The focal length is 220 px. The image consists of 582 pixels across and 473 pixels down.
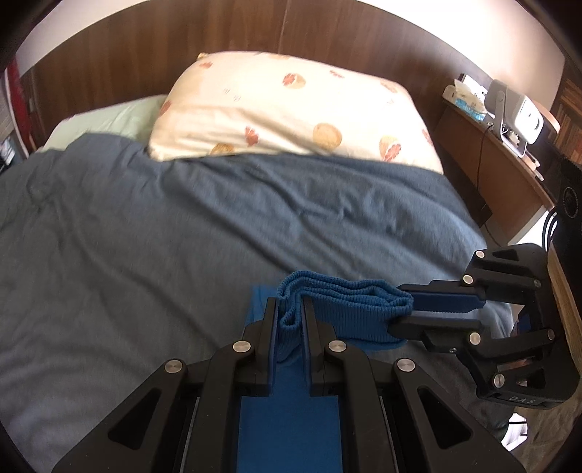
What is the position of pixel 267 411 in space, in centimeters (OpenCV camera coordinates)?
(-2.0, 15.3, 16.5)

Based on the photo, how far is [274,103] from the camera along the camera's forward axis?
0.363 meters

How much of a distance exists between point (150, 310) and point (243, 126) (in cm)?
35.1

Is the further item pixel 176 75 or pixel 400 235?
pixel 176 75

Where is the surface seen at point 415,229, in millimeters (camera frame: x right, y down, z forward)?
(220, -30, 340)

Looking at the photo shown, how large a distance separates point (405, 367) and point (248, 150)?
0.437m

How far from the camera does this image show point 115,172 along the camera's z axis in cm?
31.6

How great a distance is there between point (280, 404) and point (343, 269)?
7.94 inches

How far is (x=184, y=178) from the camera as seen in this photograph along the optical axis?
0.343 meters

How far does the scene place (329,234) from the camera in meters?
0.346

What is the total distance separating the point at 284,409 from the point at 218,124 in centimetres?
45.3

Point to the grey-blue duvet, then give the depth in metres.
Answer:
(164, 237), 0.294 metres

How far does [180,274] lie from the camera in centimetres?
26.9

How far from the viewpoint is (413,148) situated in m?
0.392

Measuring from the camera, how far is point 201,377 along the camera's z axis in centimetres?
6.1

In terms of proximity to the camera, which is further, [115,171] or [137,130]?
[137,130]

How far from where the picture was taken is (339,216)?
36.2cm

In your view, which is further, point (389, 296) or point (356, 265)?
point (356, 265)
